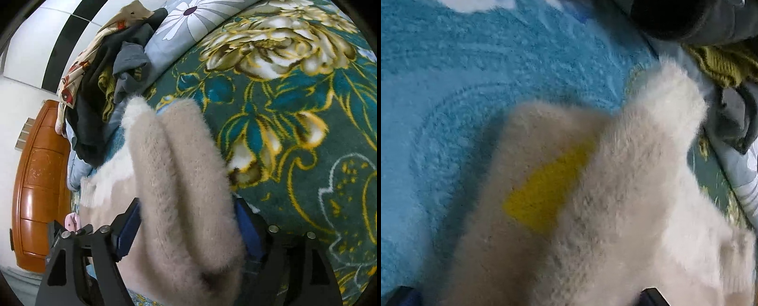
### how far away is pixel [492, 98] from pixel [577, 199]
Use centimeters.
6.8 cm

### pixel [704, 57] or pixel [383, 155] nearer to camera
Pixel [383, 155]

### Now find how far pixel [491, 137] is from pixel [633, 56]. Use centimeters.
16.3 cm

### Give me the depth of pixel [491, 137]. Use centimeters.
12.0 cm

### Is pixel [633, 56] at a shallower depth than pixel [449, 272]?
No

### How far away does pixel [492, 98] sit from the point where this was shot, in centimeters?
12.5 cm

### What's the depth to pixel [577, 199], in centimeters?
8.2 cm

